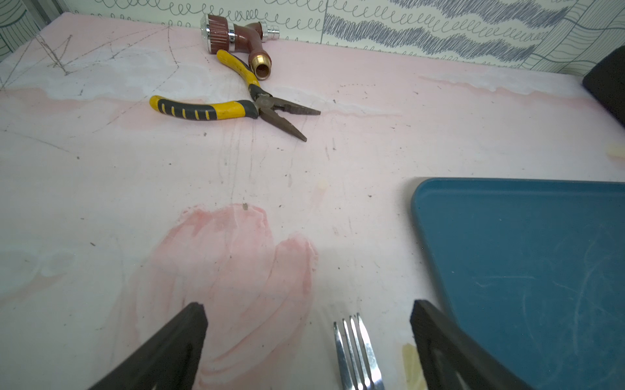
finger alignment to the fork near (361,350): right 3 cm and down 5 cm
